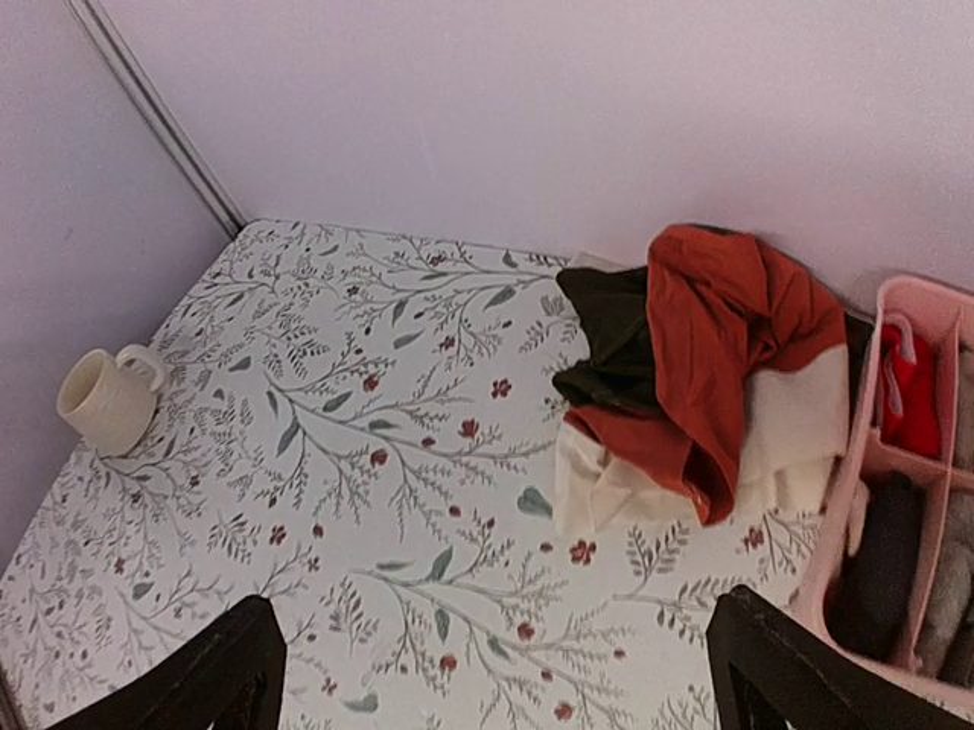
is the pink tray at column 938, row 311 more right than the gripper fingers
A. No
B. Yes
B. Yes
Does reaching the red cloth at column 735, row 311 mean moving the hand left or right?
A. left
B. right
B. right
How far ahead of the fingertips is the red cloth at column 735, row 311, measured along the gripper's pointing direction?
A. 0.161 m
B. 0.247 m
B. 0.247 m
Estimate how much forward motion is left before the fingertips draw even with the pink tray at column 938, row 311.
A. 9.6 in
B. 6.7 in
B. 6.7 in
